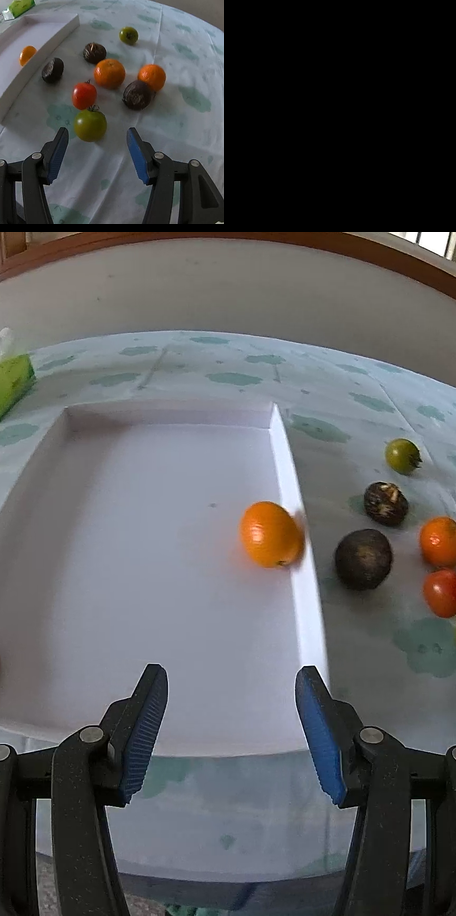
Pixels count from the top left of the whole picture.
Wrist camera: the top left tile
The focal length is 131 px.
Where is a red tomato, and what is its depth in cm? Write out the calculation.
Position in the image: (84, 95)
Edges: (71, 94), (97, 94)
Apparent size = 97 - 71 = 26 px
Real size ≈ 3.1 cm
Distance from the camera = focal length * real size / apparent size = 131 * 3.1 / 26 = 15.6 cm
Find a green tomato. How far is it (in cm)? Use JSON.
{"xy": [89, 125], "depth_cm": 12.6}
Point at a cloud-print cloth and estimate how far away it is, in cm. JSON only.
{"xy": [193, 48], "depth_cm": 23.7}
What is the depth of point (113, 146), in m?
0.14
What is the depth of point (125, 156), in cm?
13.6
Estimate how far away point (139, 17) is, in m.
0.31
